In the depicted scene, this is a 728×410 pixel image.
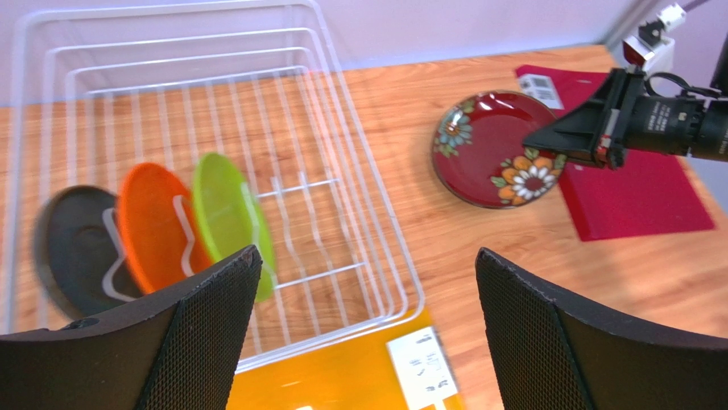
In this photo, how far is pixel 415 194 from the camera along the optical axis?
495 mm

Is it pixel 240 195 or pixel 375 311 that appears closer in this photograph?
pixel 240 195

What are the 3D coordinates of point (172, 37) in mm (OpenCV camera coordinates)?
(-239, -207, 444)

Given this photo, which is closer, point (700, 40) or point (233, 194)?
point (233, 194)

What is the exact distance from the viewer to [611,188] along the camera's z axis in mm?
546

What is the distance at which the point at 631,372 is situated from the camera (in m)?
0.060

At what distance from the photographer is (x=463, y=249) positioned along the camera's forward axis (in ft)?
1.550

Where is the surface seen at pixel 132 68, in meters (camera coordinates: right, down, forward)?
(-0.297, -0.175, 0.458)

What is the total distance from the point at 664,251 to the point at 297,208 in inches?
20.46

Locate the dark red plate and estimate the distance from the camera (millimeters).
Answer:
(491,149), 496 millimeters

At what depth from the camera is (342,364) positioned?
0.385 metres

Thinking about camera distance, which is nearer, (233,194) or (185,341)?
(185,341)

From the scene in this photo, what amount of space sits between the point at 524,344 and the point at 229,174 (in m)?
0.332

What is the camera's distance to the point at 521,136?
491 mm

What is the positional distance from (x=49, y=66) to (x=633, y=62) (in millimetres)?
654

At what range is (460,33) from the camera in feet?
1.916

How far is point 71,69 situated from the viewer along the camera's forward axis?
43.4cm

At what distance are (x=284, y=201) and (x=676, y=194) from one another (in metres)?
0.592
